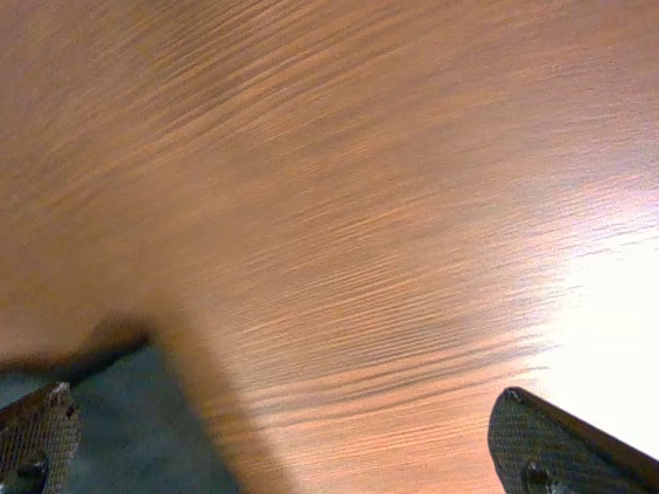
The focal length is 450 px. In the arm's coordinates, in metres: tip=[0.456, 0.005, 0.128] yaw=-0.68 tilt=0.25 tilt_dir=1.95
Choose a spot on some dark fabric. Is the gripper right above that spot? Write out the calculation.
Dark fabric: at (144, 453)
Where the gripper would land: (344, 235)
Error right in the image ≈ -0.128 m
Error up in the image ≈ -0.166 m
Image right, in the arm's axes = (cos(yaw), sin(yaw)) = (cos(-0.68), sin(-0.68)) = (0.778, -0.629)
Image up, in the arm's axes = (-sin(yaw), cos(yaw)) = (0.629, 0.778)
Move = error right * image right + error up * image up = -0.128 * (0.778, -0.629) + (-0.166) * (0.629, 0.778) = (-0.204, -0.049) m
Target = tip + move = (0.456, 0.005) + (-0.204, -0.049) = (0.252, -0.044) m
Distance to move = sqrt((-0.204)^2 + (-0.049)^2) = 0.210 m
Lined up (within 0.02 m)? 0.210 >= 0.02, so no
